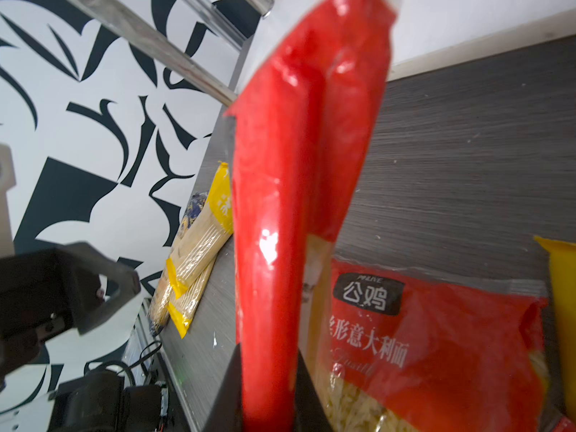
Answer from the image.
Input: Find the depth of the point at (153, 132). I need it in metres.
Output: 0.605 m or so.
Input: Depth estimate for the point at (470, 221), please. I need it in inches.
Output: Depth: 7.1 in.
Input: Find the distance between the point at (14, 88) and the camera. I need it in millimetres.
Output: Roughly 442 mm.
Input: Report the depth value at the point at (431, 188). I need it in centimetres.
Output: Around 20.6 cm.
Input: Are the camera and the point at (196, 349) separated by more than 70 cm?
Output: No
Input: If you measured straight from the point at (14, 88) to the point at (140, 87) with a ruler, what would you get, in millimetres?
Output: Approximately 224 mm.
